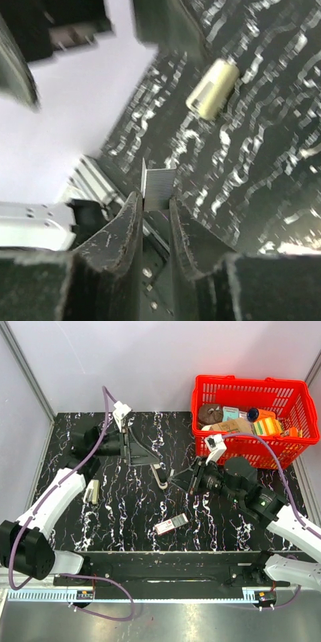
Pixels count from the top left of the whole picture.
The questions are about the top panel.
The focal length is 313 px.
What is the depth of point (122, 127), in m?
0.751
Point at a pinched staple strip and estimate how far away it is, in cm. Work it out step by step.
Pixel: (158, 189)
Edges: (154, 211), (159, 169)
Span in the image = √((159 − 154)² + (211 − 169)²) = 42 px
True span ≈ 1.9 cm
Distance from the camera = focal length × true span ÷ span in the image = 313 × 1.9 ÷ 42 = 14.2 cm
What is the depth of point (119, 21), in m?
0.709
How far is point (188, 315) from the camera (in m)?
0.059
